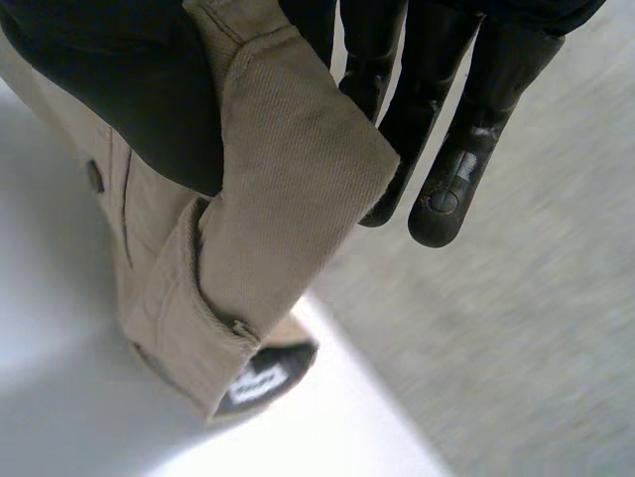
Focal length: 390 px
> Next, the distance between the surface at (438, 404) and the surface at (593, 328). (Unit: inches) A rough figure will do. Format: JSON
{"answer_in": 10}
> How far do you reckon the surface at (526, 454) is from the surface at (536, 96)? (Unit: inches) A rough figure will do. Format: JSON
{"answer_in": 21}
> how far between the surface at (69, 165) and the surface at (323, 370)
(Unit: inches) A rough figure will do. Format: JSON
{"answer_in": 19}
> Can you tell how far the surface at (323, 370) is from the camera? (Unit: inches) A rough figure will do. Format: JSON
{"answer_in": 25}
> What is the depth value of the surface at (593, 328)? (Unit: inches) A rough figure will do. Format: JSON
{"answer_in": 22}
